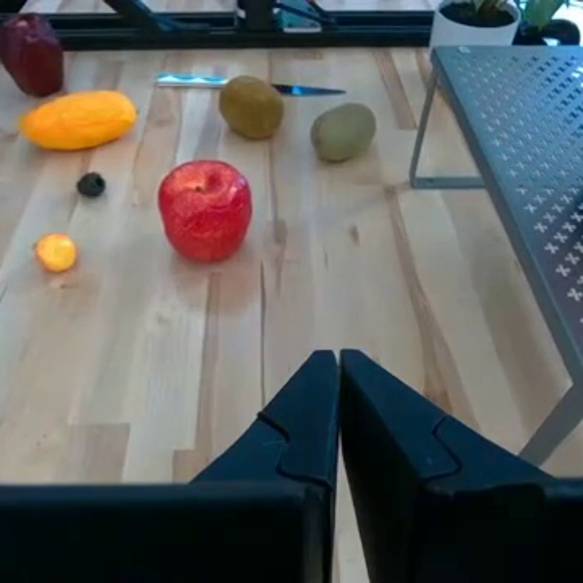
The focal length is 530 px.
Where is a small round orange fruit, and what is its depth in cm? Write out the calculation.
Pixel: (54, 245)
Edges: (34, 252), (76, 252)
Size in the image = 76 - 34 = 42 px
Real size ≈ 3.2 cm
Depth = focal length × real size / size in the image = 530 × 3.2 / 42 = 40.4 cm
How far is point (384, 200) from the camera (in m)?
0.503
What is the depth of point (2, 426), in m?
0.348
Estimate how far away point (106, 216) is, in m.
0.484
